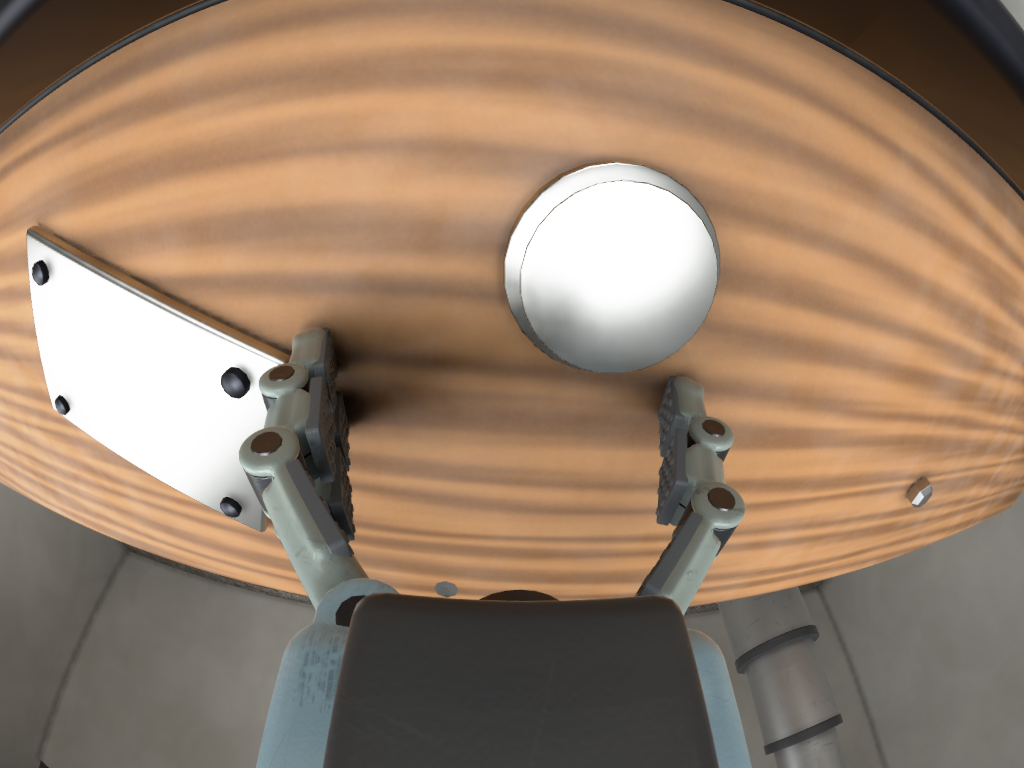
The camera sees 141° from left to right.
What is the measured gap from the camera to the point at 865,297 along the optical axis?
12.3cm

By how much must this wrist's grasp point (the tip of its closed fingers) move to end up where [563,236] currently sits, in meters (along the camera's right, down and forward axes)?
(0.016, -0.040, -0.042)

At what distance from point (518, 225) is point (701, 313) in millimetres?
60

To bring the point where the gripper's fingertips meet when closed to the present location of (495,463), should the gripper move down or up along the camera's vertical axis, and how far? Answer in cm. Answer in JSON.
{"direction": "down", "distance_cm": 3.0}

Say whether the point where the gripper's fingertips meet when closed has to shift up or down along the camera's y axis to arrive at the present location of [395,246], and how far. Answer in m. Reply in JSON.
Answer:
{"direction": "up", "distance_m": 0.043}

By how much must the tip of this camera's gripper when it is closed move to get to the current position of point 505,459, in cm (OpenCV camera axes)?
(0.0, 2.9, 1.9)

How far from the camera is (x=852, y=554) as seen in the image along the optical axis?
0.787ft

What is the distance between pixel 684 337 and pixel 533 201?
0.200ft

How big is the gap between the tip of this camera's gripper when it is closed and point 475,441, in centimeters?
2.7

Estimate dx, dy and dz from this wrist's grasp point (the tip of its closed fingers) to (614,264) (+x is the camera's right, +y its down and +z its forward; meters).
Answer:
(0.031, -0.034, -0.038)

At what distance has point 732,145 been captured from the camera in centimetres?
9.9

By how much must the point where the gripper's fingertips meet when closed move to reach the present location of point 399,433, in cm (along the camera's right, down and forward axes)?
(-4.1, 1.8, 1.1)

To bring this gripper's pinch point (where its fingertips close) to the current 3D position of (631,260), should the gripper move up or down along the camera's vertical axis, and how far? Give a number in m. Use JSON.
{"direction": "up", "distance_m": 0.035}

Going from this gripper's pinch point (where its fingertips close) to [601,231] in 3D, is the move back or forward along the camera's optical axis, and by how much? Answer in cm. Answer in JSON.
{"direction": "back", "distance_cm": 4.3}

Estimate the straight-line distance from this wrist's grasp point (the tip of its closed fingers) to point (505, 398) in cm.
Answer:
0.4

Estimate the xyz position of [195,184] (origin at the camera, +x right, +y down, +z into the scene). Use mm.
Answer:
(-106, -67, 100)

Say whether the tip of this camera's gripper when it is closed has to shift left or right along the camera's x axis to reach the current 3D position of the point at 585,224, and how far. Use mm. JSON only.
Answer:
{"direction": "right", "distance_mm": 22}

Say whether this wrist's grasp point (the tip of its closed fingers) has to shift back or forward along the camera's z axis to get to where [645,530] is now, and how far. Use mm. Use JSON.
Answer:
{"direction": "forward", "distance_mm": 49}

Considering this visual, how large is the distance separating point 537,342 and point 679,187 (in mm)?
64

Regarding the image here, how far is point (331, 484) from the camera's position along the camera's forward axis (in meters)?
0.108
